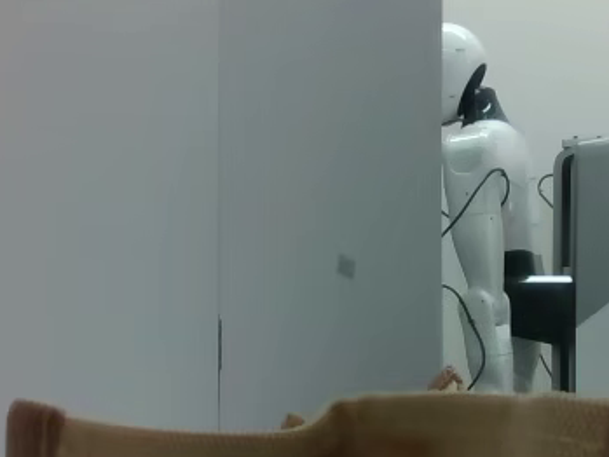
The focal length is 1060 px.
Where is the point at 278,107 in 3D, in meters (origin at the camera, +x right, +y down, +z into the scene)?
(-0.025, -0.115, 1.015)

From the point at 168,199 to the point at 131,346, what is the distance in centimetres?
12.6

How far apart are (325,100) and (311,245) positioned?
15.0cm

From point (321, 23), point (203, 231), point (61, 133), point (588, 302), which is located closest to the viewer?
point (61, 133)

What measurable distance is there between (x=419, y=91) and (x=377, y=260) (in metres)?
0.225

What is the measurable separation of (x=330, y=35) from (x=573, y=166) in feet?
3.920

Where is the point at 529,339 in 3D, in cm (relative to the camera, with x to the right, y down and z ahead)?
(46.5, 23.0, 219.7)

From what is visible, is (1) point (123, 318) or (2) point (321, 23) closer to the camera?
(1) point (123, 318)

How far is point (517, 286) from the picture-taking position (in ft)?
7.274

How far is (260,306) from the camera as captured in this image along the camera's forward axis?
3.210 feet

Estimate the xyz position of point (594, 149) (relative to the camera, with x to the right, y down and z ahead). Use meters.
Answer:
(0.575, -0.157, 2.142)

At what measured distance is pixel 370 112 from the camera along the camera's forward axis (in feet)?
3.822

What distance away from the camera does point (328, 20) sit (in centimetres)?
109.9

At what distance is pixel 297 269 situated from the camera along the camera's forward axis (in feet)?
3.398

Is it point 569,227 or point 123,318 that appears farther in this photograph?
point 569,227

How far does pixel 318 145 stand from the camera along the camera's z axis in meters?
1.073

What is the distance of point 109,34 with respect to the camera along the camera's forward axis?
795 millimetres

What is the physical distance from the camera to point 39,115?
717 millimetres

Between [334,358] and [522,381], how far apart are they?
1.279 meters

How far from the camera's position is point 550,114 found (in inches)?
108.52

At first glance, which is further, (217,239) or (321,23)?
(321,23)

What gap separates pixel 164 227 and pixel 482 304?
135.9cm

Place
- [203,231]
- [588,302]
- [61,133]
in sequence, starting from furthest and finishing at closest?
[588,302] → [203,231] → [61,133]
